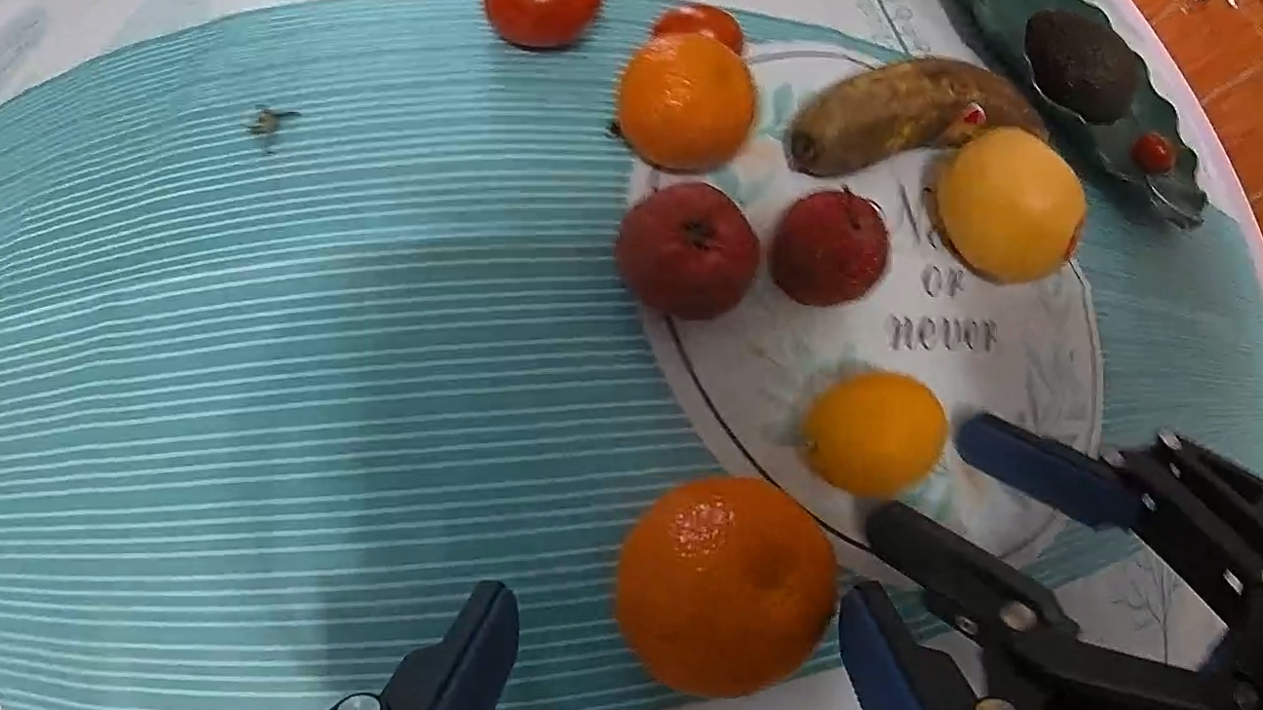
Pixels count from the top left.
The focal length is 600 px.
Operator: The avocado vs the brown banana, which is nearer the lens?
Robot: brown banana
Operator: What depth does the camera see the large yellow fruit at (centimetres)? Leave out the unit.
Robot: 15.3
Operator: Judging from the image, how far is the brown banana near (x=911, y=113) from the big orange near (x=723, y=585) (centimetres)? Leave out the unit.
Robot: 15.8
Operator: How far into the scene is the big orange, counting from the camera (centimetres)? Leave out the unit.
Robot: 10.3
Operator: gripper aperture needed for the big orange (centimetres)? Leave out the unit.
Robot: 4.3
